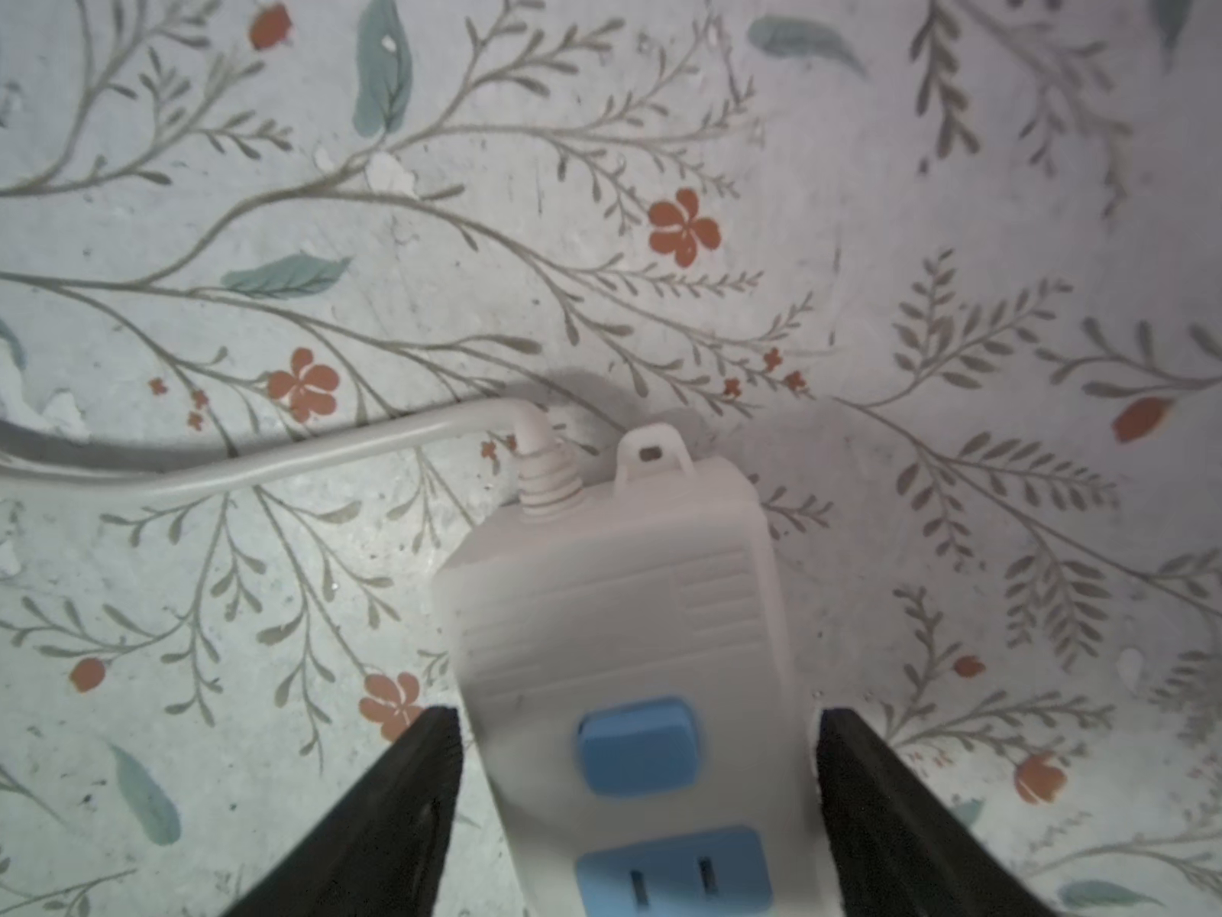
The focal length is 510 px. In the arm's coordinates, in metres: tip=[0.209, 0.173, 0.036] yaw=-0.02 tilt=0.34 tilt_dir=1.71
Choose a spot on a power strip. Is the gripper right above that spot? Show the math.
Power strip: at (617, 618)
Where the gripper would land: (642, 741)
Gap right in the image ≈ -0.004 m
Gap up in the image ≈ 0.027 m
Image right, in the arm's axes = (cos(yaw), sin(yaw)) = (cos(-0.02), sin(-0.02)) = (1.000, -0.020)
Image up, in the arm's axes = (-sin(yaw), cos(yaw)) = (0.020, 1.000)
Move = gap right × image right + gap up × image up = -0.004 × (1.000, -0.020) + 0.027 × (0.020, 1.000) = (-0.003, 0.027) m
Target = tip + move = (0.209, 0.173) + (-0.003, 0.027) = (0.206, 0.200) m
Length of the move = √((-0.003)² + 0.027²) = 0.027 m
Lined up (within 0.02 m)? 0.027 ≥ 0.02, so no
